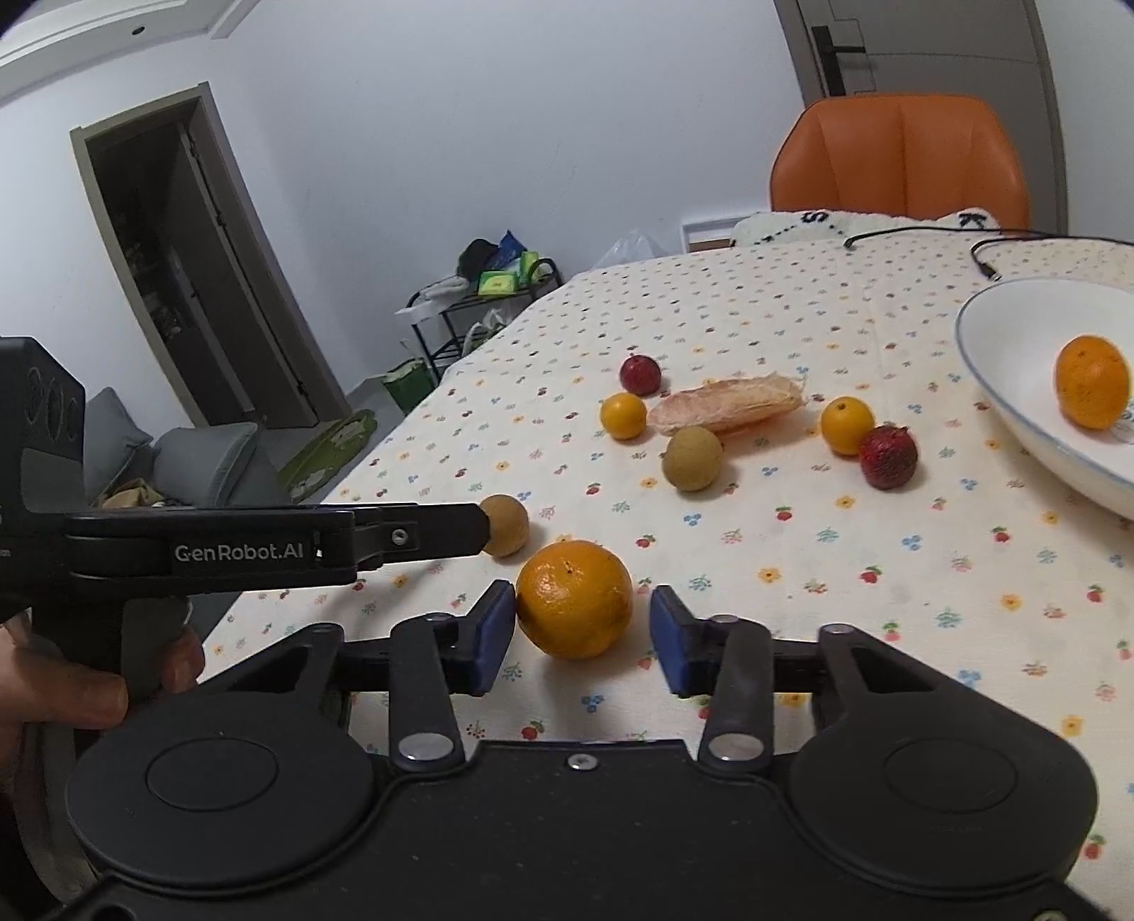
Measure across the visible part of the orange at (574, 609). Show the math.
Real span ≈ 3.4 cm
Opposite edges: (574, 540), (574, 658)
Apparent span = 658 − 540 = 118 px
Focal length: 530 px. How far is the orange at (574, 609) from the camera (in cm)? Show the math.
Distance from the camera = focal length × real span / apparent span = 530 × 3.4 / 118 = 15.3 cm
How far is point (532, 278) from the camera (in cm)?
182.2
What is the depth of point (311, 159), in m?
1.983
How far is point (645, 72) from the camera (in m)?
1.370
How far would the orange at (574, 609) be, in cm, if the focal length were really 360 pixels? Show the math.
Distance from the camera = focal length × real span / apparent span = 360 × 3.4 / 118 = 10.4 cm
